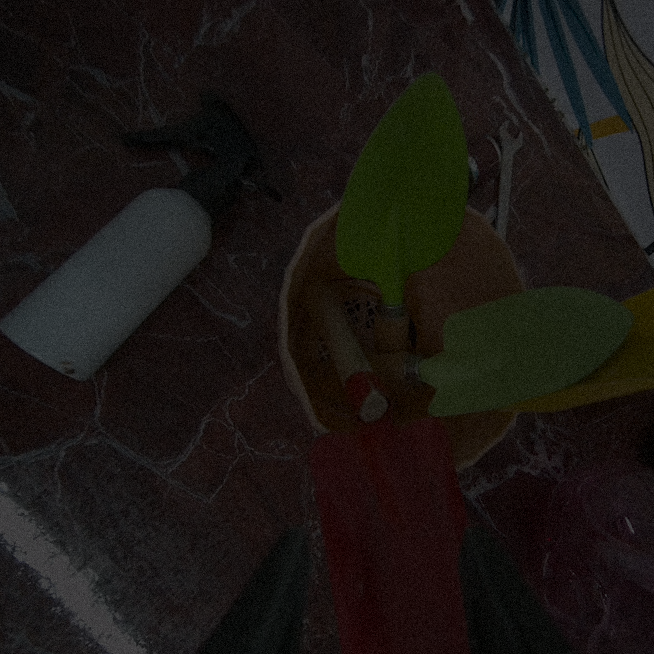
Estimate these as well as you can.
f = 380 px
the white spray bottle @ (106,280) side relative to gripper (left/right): left
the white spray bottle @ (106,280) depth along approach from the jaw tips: 13.2 cm
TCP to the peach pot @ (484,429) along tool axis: 9.1 cm
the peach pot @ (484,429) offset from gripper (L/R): right by 5.1 cm
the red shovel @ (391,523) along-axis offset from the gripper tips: 4.1 cm
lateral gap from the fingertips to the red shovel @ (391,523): right by 0.2 cm
